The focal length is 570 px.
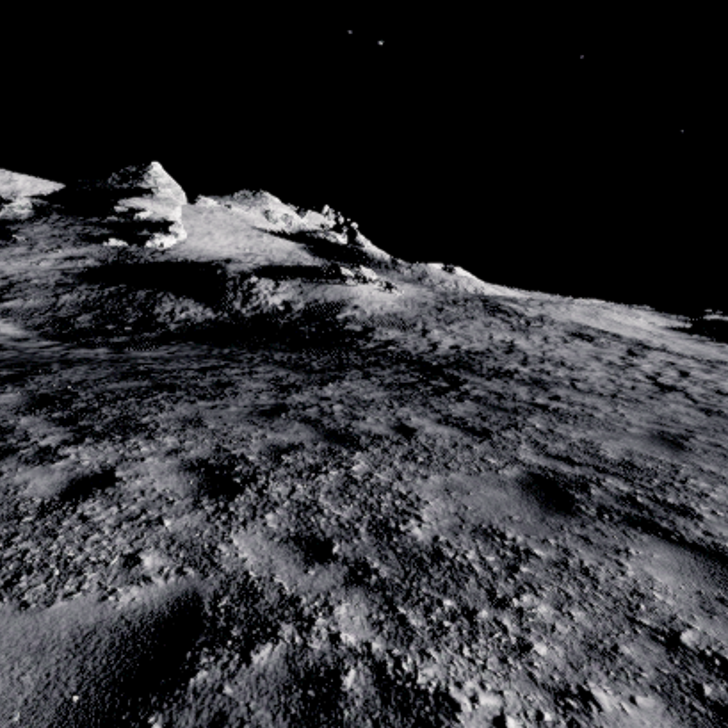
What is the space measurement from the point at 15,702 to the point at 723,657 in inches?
130

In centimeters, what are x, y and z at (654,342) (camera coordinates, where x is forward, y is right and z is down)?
(3531, 1773, -145)

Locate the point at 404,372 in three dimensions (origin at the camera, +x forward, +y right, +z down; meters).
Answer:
(14.46, 1.01, 0.17)

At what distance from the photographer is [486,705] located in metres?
2.55

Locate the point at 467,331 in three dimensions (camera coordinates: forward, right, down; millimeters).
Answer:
(29293, 5246, -1753)

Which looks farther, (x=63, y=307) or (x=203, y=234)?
(x=203, y=234)

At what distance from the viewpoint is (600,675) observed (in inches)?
114

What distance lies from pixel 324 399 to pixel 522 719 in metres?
7.25

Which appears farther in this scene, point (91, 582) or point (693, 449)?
point (693, 449)

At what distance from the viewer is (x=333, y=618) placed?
10.2 ft

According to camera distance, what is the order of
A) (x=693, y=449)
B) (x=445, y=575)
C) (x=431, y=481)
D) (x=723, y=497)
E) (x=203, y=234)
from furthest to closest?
(x=203, y=234), (x=693, y=449), (x=723, y=497), (x=431, y=481), (x=445, y=575)

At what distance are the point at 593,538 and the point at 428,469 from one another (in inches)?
71.8

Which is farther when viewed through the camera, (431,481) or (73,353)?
(73,353)

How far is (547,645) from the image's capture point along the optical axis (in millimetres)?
3085

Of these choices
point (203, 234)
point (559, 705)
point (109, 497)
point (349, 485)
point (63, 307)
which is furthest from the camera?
point (203, 234)

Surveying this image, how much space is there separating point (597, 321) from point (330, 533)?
149 feet

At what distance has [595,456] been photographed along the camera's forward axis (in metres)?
7.32

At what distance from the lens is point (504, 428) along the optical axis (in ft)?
27.9

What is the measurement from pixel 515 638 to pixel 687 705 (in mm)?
774

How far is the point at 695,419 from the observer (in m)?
11.0

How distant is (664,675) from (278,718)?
6.18 ft

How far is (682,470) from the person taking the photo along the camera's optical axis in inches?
278

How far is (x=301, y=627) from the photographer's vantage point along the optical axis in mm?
2985
